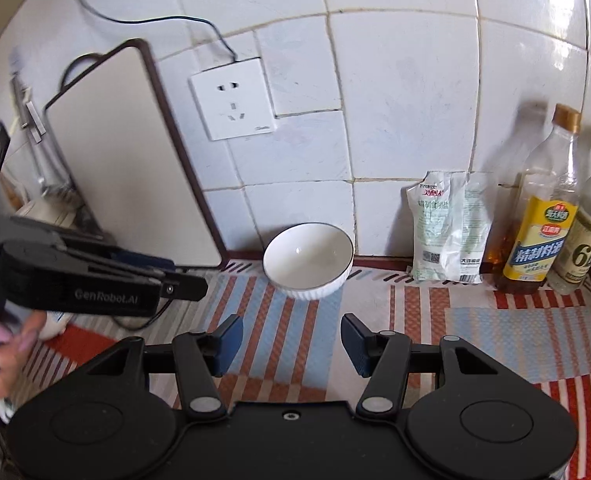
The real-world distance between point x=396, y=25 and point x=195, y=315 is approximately 45 centimeters.
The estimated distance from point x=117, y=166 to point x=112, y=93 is 12 centimeters.
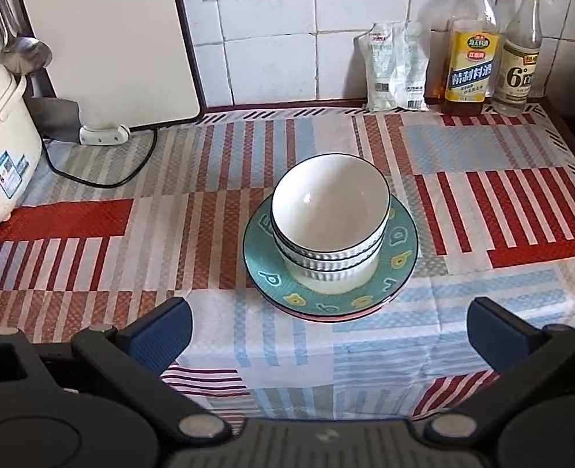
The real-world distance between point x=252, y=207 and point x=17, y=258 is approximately 38 centimeters.
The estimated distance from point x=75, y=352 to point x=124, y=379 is 2 centimeters.
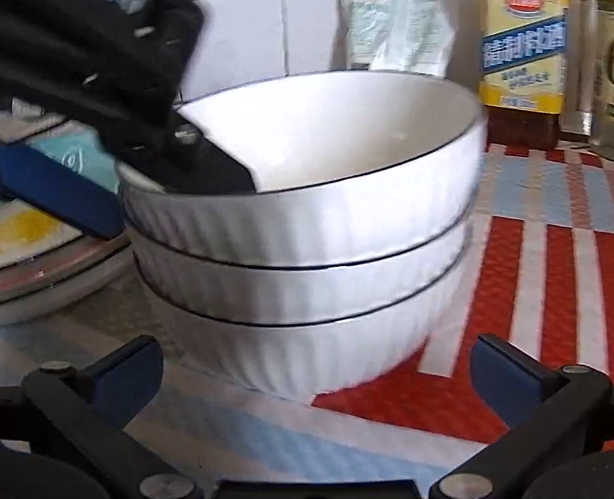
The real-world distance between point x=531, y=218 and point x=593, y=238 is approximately 4 centimeters.
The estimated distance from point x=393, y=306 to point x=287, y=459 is 7 centimeters.
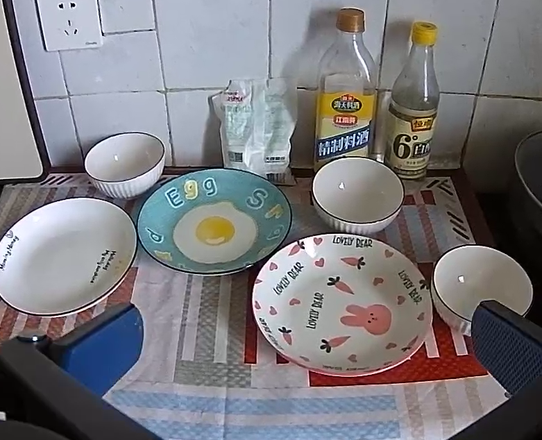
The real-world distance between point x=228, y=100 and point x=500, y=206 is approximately 46 centimeters.
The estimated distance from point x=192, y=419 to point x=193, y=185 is 34 centimeters.
